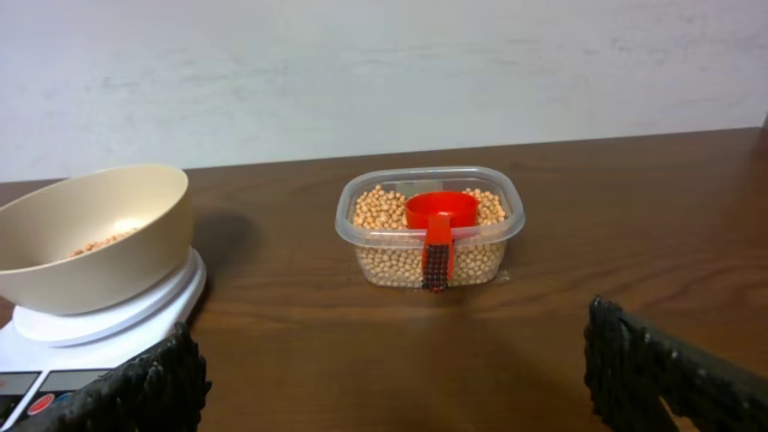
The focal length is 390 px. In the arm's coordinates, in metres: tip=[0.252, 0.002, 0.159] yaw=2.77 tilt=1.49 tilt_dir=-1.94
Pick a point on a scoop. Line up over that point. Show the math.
Scoop: pixel (438, 210)
Spot straight below the gripper: below the picture
Offset right in the picture ≈ 0.046 m
Offset up in the picture ≈ 0.245 m
Picture right, in the arm's axes = (cos(yaw), sin(yaw)) = (cos(2.77), sin(2.77)) = (-0.932, 0.363)
Picture up, in the arm's axes = (-sin(yaw), cos(yaw)) = (-0.363, -0.932)
Move = offset right · picture right + offset up · picture up = 0.046 · (-0.932, 0.363) + 0.245 · (-0.363, -0.932) = (-0.132, -0.212) m
New position = tip + move = (0.252, 0.002) + (-0.132, -0.212) = (0.120, -0.210) m
Length of the move = √((-0.132)² + (-0.212)²) = 0.250 m
Lined up before moving (within 0.02 m)? 0.250 ≥ 0.02, so no
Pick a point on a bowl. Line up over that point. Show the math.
Bowl: pixel (102, 204)
Spot straight below the gripper: below the picture
Offset right in the picture ≈ -0.290 m
Offset up in the picture ≈ 0.281 m
Picture right, in the arm's axes = (cos(yaw), sin(yaw)) = (cos(2.77), sin(2.77)) = (-0.932, 0.363)
Picture up, in the arm's axes = (-sin(yaw), cos(yaw)) = (-0.363, -0.932)
Move = offset right · picture right + offset up · picture up = -0.290 · (-0.932, 0.363) + 0.281 · (-0.363, -0.932) = (0.168, -0.367) m
New position = tip + move = (0.252, 0.002) + (0.168, -0.367) = (0.420, -0.365) m
Length of the move = √(0.168² + (-0.367)²) = 0.404 m
Lined up before moving (within 0.02 m)? 0.404 ≥ 0.02, so no
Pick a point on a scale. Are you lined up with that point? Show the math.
Scale: pixel (60, 349)
Spot straight below the gripper: below the picture
Offset right in the picture ≈ -0.255 m
Offset up in the picture ≈ 0.141 m
Picture right, in the arm's axes = (cos(yaw), sin(yaw)) = (cos(2.77), sin(2.77)) = (-0.932, 0.363)
Picture up, in the arm's axes = (-sin(yaw), cos(yaw)) = (-0.363, -0.932)
Move = offset right · picture right + offset up · picture up = -0.255 · (-0.932, 0.363) + 0.141 · (-0.363, -0.932) = (0.186, -0.224) m
New position = tip + move = (0.252, 0.002) + (0.186, -0.224) = (0.438, -0.222) m
Length of the move = √(0.186² + (-0.224)²) = 0.291 m
Lined up (within 0.02 m)? 0.291 ≥ 0.02, so no
